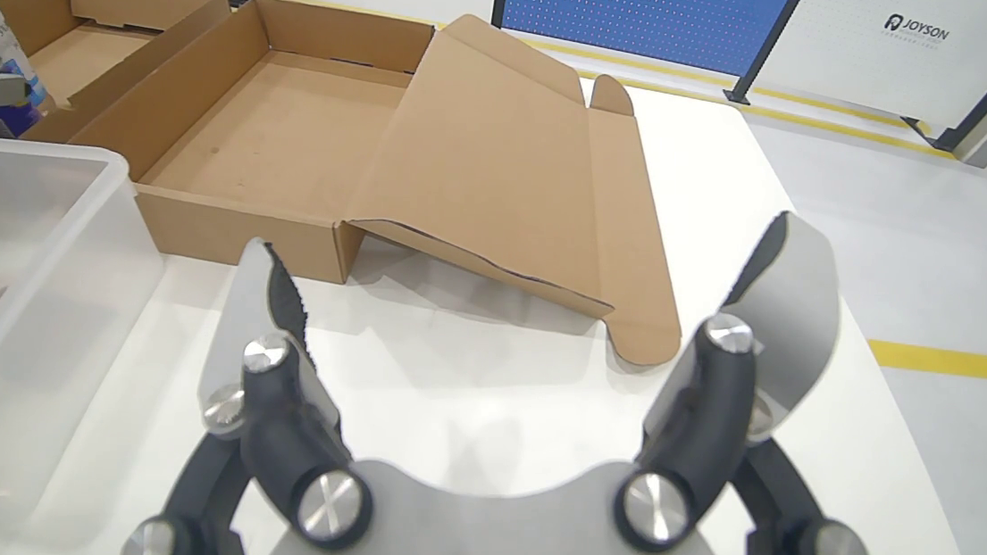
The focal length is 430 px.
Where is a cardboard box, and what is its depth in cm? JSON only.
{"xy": [302, 128], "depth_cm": 43.1}
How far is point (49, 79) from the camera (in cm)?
42.2
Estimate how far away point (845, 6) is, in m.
2.08
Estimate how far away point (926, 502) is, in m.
0.27
